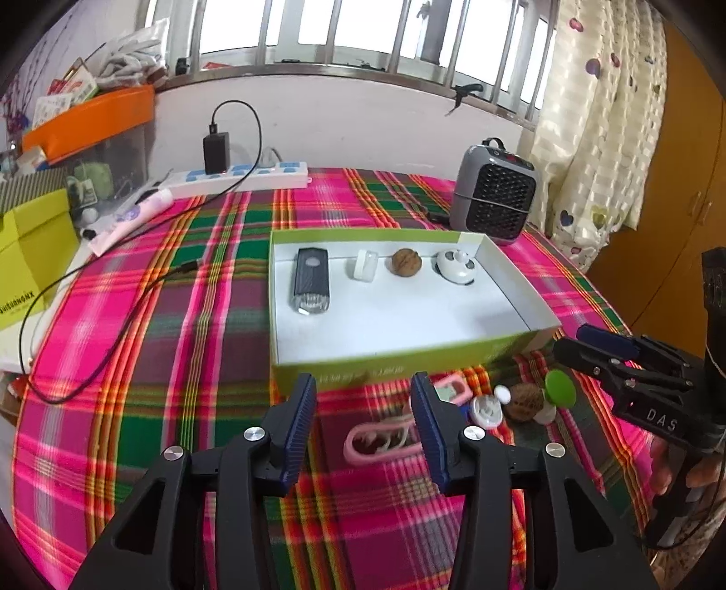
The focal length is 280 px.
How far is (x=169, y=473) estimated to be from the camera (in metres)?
0.05

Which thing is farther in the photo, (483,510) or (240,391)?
(240,391)

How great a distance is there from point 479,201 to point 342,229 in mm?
186

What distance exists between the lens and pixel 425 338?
221mm

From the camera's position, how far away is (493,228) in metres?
0.34

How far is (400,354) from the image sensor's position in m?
0.16

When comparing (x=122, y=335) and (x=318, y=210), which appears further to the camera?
(x=318, y=210)

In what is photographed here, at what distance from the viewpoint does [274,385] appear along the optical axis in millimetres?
172

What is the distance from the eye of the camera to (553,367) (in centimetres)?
21.7

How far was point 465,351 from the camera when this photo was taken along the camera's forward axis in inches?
7.14

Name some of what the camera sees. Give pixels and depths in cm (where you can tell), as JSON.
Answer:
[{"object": "barred window", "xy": [354, 36]}, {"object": "plaid cloth", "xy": [135, 363], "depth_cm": 15.9}]

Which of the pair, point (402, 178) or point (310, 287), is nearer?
point (310, 287)

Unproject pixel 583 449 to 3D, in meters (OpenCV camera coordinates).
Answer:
(0.183, 0.117, 0.155)

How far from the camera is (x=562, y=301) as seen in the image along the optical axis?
0.30 m

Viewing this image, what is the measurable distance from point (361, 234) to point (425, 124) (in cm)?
46.1

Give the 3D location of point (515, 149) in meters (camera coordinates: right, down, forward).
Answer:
(0.425, -0.441, 0.602)

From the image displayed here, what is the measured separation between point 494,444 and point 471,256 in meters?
0.29

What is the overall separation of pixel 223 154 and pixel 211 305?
0.29 metres
